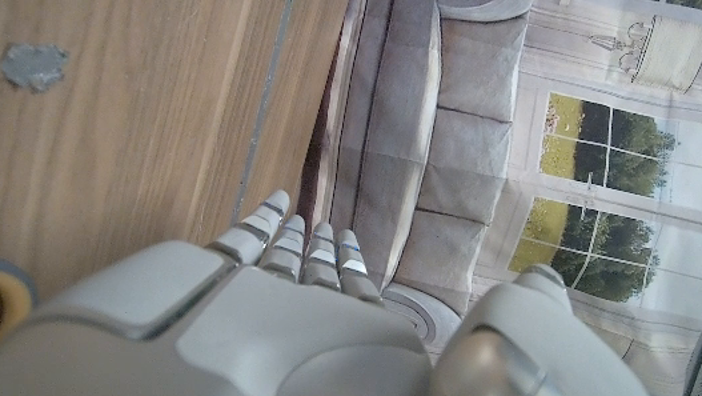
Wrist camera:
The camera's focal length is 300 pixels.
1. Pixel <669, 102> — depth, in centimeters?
About 52.5 centimeters
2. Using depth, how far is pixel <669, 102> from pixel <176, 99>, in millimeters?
About 800 millimeters
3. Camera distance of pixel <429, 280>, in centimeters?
About 57.7 centimeters
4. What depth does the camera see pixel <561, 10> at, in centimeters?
About 54.3 centimeters
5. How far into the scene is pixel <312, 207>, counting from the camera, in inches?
About 23.0 inches
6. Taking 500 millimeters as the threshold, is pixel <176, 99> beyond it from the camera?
No
